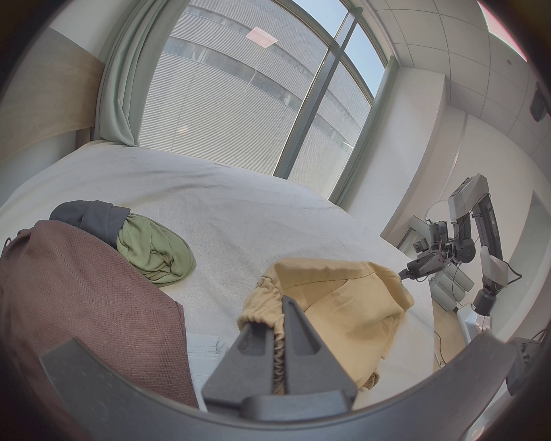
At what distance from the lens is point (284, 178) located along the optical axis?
1.499 meters

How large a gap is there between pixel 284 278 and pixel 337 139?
6.633 feet

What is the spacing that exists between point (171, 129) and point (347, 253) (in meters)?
1.318

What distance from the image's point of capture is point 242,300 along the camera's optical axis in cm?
20.4

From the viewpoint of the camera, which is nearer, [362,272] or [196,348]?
[196,348]

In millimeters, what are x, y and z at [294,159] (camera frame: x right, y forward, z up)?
(194, 1439, 623)

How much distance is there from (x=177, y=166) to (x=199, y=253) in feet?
1.796

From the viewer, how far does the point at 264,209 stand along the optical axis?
1.791 feet

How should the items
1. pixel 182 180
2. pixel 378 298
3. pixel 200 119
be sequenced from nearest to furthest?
pixel 378 298
pixel 182 180
pixel 200 119

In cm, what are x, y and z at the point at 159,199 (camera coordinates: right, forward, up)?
(-29.5, 31.9, 5.5)

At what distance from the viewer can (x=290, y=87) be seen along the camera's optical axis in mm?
1098

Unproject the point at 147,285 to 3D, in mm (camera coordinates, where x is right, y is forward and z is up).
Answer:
(-154, 136, -78)

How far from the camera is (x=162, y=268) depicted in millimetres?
173

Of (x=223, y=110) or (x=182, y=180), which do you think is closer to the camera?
(x=182, y=180)

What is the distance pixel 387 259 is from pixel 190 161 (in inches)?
45.80

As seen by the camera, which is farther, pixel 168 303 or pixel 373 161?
pixel 373 161

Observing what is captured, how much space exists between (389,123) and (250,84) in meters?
1.883

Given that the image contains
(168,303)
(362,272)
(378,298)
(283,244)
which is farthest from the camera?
(283,244)

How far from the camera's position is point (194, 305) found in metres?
0.166

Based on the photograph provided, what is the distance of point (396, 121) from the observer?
142.3cm

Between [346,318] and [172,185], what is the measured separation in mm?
533

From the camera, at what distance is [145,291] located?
0.128m

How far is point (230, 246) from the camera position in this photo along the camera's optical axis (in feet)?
0.970
